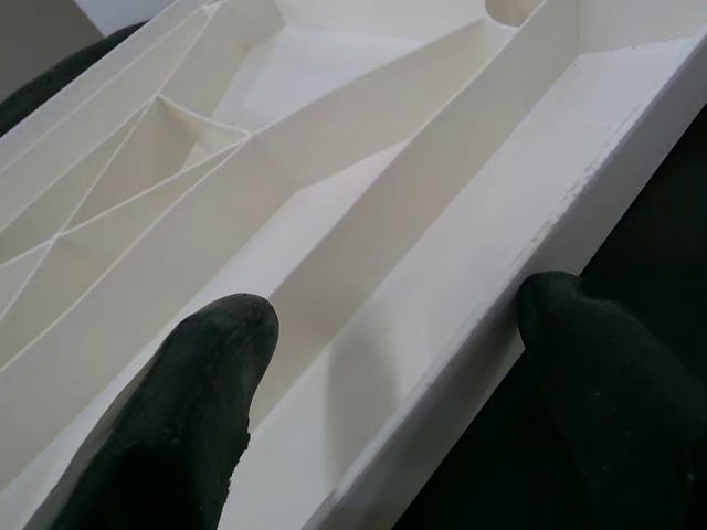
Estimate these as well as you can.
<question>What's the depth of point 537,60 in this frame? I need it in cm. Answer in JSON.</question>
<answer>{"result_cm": 14.7}</answer>
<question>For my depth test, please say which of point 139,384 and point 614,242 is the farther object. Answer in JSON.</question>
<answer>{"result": "point 614,242"}</answer>
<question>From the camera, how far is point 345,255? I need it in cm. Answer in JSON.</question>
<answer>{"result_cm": 13.3}</answer>
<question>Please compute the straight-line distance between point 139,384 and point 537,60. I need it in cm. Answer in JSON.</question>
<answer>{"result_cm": 14.9}</answer>
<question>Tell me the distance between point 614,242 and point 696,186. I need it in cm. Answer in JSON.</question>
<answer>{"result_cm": 2.9}</answer>
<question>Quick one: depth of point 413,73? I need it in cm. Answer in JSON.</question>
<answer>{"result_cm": 16.3}</answer>
